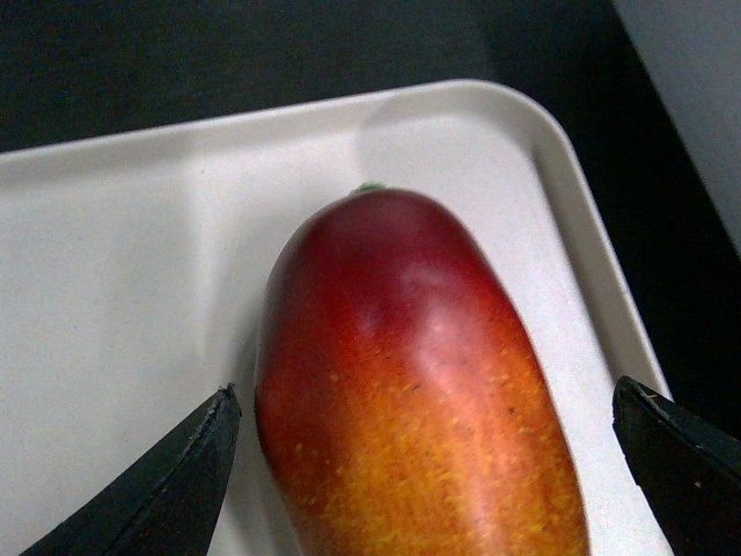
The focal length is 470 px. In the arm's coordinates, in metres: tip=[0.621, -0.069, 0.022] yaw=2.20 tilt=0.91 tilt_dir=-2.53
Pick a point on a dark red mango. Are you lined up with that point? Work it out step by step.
Dark red mango: at (411, 393)
Spot straight below the gripper: (422, 393)
Gap right in the image ≈ -0.004 m
Gap up in the image ≈ -0.003 m
Image right, in the arm's axes = (cos(yaw), sin(yaw)) = (cos(2.20), sin(2.20)) = (-0.589, 0.808)
Image up, in the arm's axes = (-sin(yaw), cos(yaw)) = (-0.808, -0.589)
Move = gap right × image right + gap up × image up = -0.004 × (-0.589, 0.808) + (-0.003) × (-0.808, -0.589) = (0.005, -0.001) m
Goal = tip + move = (0.621, -0.069) + (0.005, -0.001) = (0.626, -0.070) m
Length of the move = √(0.005² + (-0.001)²) = 0.005 m
Lined up (within 0.02 m)? 0.005 < 0.02, so yes
